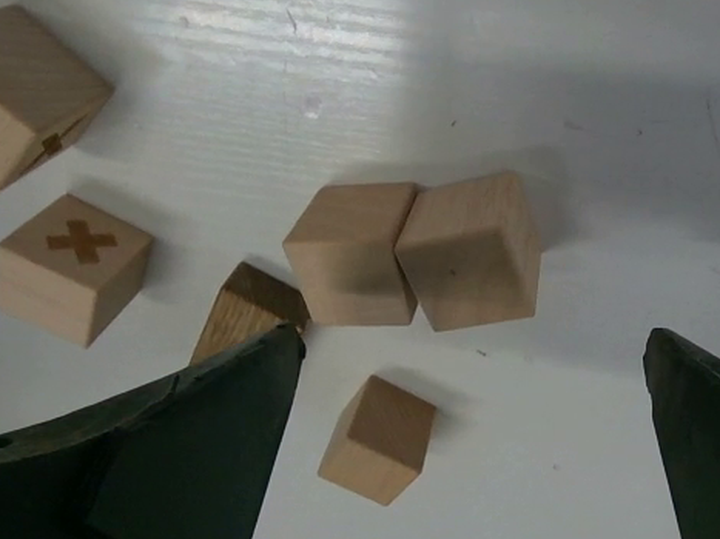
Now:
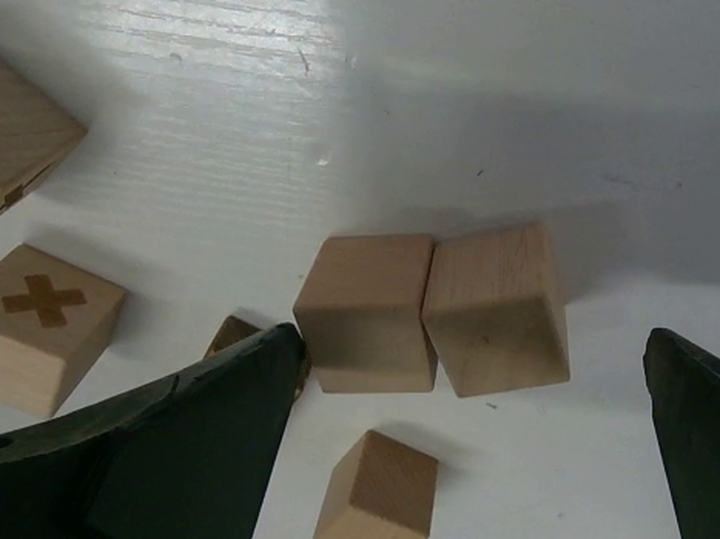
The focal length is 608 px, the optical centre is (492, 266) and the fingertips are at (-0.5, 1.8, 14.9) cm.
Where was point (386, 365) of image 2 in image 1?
[366, 296]
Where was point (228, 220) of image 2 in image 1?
[235, 171]
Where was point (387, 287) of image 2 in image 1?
[366, 225]
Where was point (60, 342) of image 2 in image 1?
[93, 277]
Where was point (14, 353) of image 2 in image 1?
[55, 284]
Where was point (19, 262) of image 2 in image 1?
[62, 208]
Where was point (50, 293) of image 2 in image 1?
[87, 235]
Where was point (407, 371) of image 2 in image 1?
[386, 303]
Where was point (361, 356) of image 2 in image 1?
[344, 288]
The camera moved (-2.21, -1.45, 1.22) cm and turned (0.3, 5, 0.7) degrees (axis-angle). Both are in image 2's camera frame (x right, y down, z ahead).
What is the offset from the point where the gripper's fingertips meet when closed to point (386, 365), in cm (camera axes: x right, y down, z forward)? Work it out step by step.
In image 1: (366, 296)
Lens distortion: small
Corrected for the turn = (366, 296) rotated by (-0.3, -5, -0.7) degrees = (310, 302)
Disparity in x = 310 − 386 = -76 px
Pixels from centre = 310 − 492 = -182 px
Depth = (focal length × move right − pixels from centre × move ahead) / disparity = (608 × (-2.21) − (-182) × 1.22) / (-76) = (-1343.68 − (-222.04)) / (-76) = -1121.64 / (-76) = 14.8 cm
Right of the camera = (x − centre x) × depth / focal length = (386 − 492) × 14.8 / 608 = -2.6 cm
Down from the camera = (y − centre y) × depth / focal length = (365 − 266) × 14.8 / 608 = 2.4 cm
From the fingertips = (right, down, depth) − fingertips = (-2.6, 2.4, 14.8) − (-0.5, 1.8, 14.9) = (-2.1, 0.6, -0.1) cm
Between the fingers? maybe
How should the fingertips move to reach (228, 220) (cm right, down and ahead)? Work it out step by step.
In image 1: (235, 171)
Lens distortion: small
Corrected for the turn = (235, 171) rotated by (-0.3, -5, -0.7) degrees = (169, 174)
Disparity in x = 169 − 228 = -59 px
Pixels from centre = 169 − 492 = -323 px
Depth = (focal length × move right − pixels from centre × move ahead) / disparity = (608 × (-2.21) − (-323) × 1.22) / (-59) = (-1343.68 − (-394.06)) / (-59) = -949.62 / (-59) = 16.1 cm
Right of the camera = (x − centre x) × depth / focal length = (228 − 492) × 16.1 / 608 = -7.0 cm
Down from the camera = (y − centre y) × depth / focal length = (220 − 266) × 16.1 / 608 = -1.2 cm
From the fingertips = (right, down, depth) − fingertips = (-7.0, -1.2, 16.1) − (-0.5, 1.8, 14.9) = (-6.5, -3.0, 1.2) cm
Between the fingers? no
